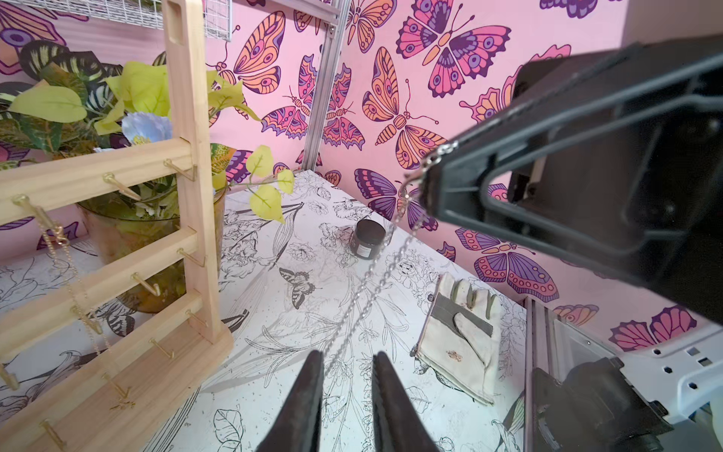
Reaching the hook at pixel [109, 177] means the fingers travel 6 in left, 1 in up and 4 in forward.
